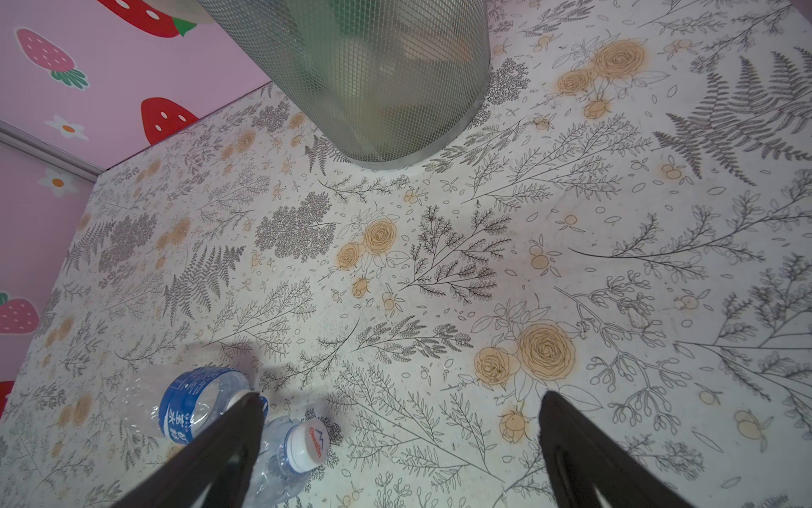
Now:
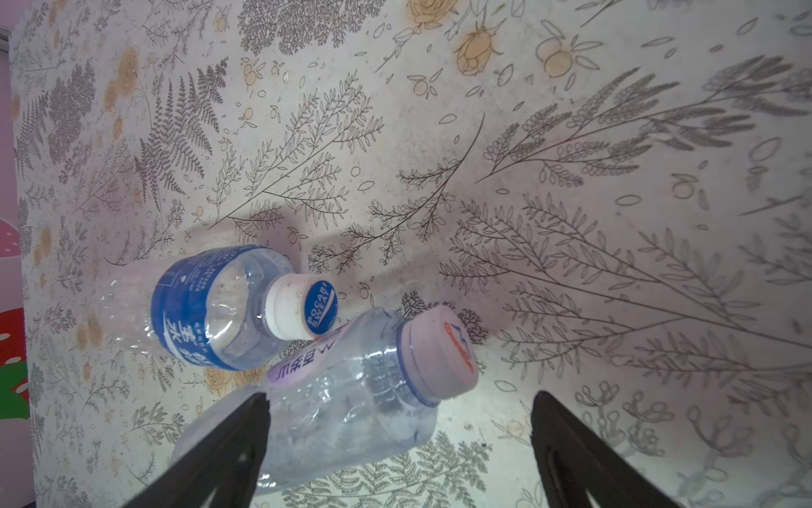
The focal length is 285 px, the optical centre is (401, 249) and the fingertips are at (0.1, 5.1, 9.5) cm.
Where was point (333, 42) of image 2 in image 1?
[301, 259]
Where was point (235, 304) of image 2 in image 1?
[210, 404]
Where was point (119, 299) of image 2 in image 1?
[136, 391]
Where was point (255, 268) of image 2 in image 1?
[226, 381]
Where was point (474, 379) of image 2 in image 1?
[320, 462]
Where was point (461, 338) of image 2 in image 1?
[320, 437]
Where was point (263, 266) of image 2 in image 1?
[231, 380]
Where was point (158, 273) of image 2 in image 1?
[170, 378]
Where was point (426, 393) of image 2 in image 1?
[295, 467]
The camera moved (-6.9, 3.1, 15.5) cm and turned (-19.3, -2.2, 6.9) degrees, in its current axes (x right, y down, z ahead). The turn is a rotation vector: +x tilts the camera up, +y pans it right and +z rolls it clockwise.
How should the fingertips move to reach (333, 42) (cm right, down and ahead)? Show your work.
In image 1: (301, 259)
Lens distortion: small, but non-square pixels can throw off triangulation
Estimated depth ≈ 17.7 cm
Right of the camera ≈ -4.2 cm
Down from the camera ≈ -12.0 cm
From the fingertips = (right, down, depth) - fingertips = (-4.2, -12.0, 17.7) - (0.1, 5.1, 9.5) = (-4.3, -17.1, 8.2) cm
Would closing now pinch that exact spot? no
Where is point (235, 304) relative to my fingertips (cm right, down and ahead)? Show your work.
In image 1: (210, 404)
Lens distortion: small, but non-square pixels can throw off triangulation
Estimated depth ≈ 13.8 cm
Right of the camera ≈ -8.0 cm
Down from the camera ≈ 2.5 cm
From the fingertips = (right, down, depth) - fingertips = (-8.0, 2.5, 13.8) - (0.1, 5.1, 9.5) = (-8.1, -2.6, 4.3) cm
Would closing now pinch that exact spot? no
